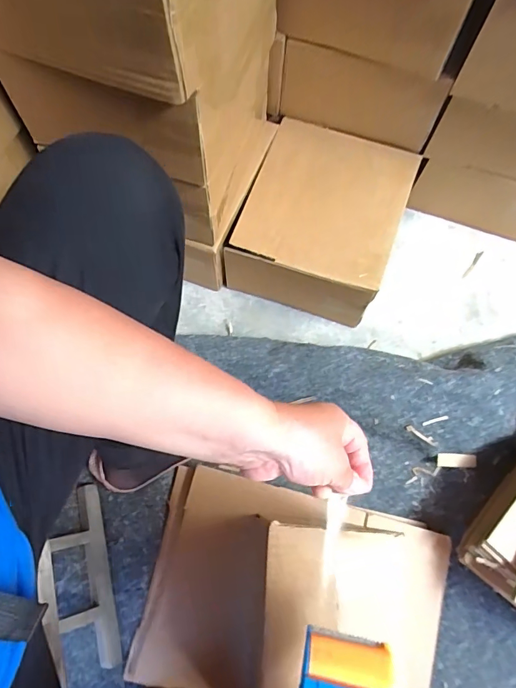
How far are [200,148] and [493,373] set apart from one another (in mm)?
494

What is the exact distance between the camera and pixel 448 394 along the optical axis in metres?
0.63

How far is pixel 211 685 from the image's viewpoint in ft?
1.72

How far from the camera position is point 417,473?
2.178ft

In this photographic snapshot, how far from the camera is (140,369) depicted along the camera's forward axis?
270 mm

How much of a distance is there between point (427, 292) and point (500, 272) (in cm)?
13.3

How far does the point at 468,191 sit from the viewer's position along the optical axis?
0.79 metres

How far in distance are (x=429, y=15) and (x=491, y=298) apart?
43.0cm

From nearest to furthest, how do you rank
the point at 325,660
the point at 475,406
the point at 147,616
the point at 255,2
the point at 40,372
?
the point at 40,372
the point at 325,660
the point at 255,2
the point at 147,616
the point at 475,406

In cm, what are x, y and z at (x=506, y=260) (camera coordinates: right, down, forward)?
(43.7, -14.3, 82.5)

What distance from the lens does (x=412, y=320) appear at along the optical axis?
773 mm

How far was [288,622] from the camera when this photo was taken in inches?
14.59

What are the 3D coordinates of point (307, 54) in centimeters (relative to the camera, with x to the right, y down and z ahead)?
(6.4, -38.5, 63.8)

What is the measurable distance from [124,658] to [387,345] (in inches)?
24.02

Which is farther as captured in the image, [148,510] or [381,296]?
[381,296]

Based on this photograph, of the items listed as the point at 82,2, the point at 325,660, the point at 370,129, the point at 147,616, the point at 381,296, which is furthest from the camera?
the point at 381,296

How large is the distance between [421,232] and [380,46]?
330 millimetres

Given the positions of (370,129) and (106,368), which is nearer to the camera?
(106,368)

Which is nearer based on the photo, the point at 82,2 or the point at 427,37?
the point at 82,2

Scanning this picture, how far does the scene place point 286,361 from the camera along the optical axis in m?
0.64

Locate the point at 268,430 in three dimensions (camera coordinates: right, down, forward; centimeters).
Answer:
(0.7, 6.1, 30.3)

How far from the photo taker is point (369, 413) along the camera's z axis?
635 mm

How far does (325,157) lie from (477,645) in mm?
747
